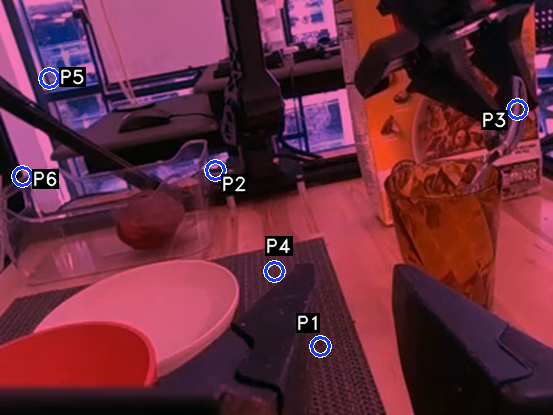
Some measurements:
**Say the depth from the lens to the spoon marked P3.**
approx. 36.9 centimeters

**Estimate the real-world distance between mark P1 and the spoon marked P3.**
approx. 24.2 centimeters

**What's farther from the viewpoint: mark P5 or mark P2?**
mark P5

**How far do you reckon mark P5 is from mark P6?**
approx. 329.6 centimeters

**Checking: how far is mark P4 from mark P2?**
approx. 35.2 centimeters

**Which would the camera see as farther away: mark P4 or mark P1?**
mark P4

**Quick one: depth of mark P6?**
approx. 74.8 centimeters

